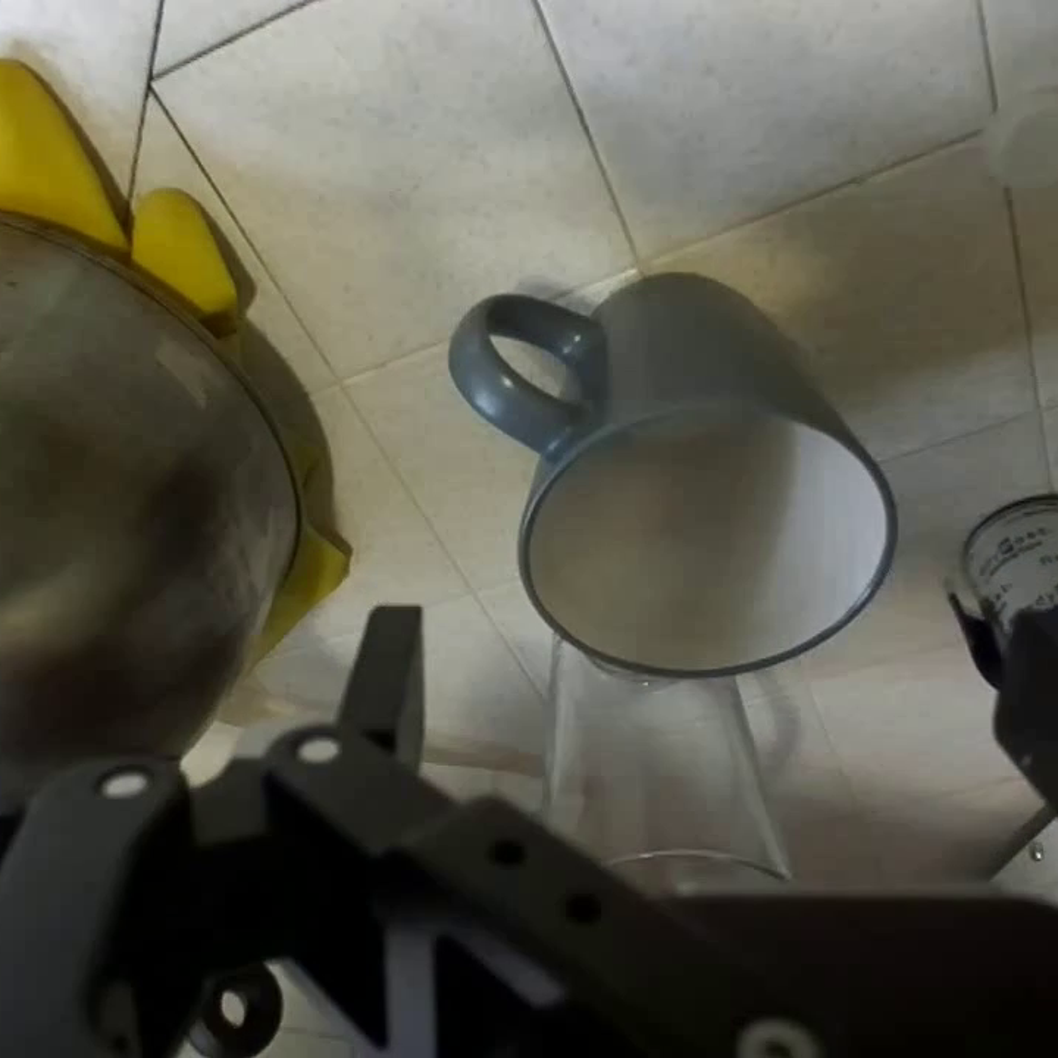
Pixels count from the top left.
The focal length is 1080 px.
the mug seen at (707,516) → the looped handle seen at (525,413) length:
6.0 cm
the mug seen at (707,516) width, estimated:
8.1 cm
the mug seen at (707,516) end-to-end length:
12.1 cm
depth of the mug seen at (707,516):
29.4 cm
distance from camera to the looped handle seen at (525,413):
27.2 cm
